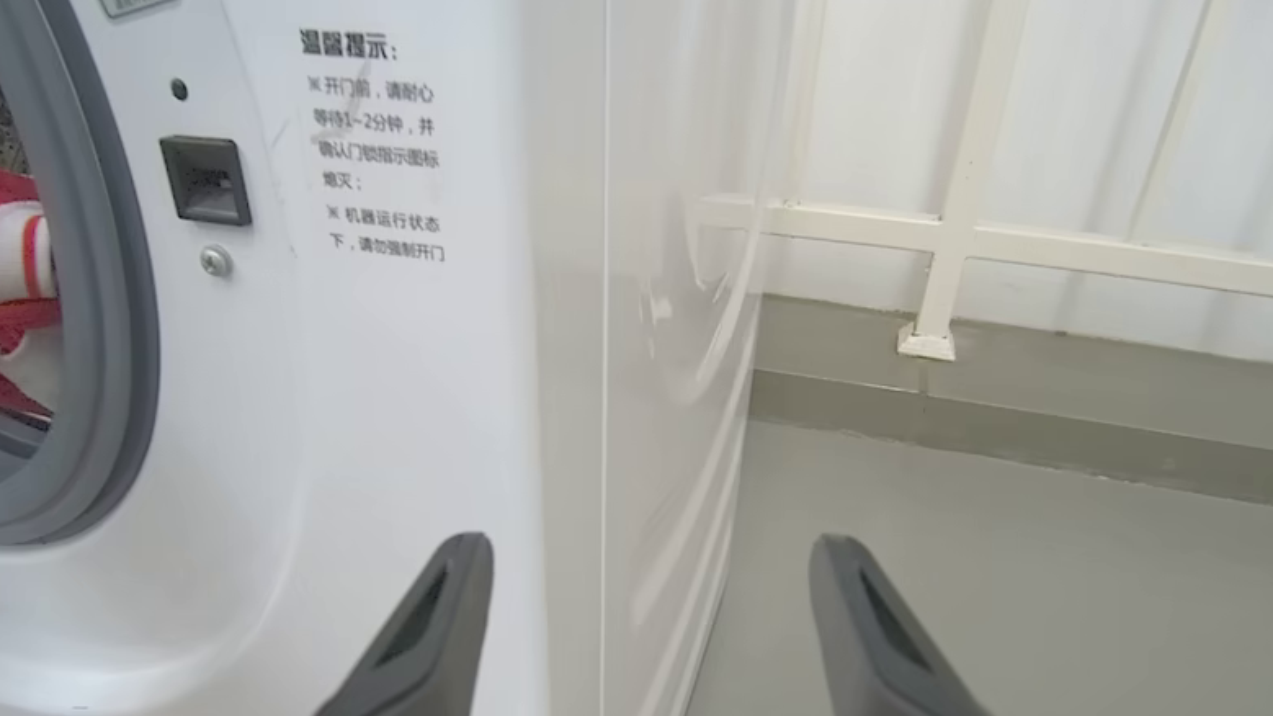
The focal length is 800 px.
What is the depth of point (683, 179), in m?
0.278
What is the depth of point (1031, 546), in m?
0.785
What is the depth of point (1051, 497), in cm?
84.8
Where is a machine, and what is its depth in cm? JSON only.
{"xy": [375, 74], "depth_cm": 15.9}
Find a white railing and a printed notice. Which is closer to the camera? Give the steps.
White railing: at (948, 234), depth ≈ 87.9 cm
Printed notice: at (375, 147), depth ≈ 16.7 cm
Comparison: 16.7 < 87.9
Closer to the camera: printed notice
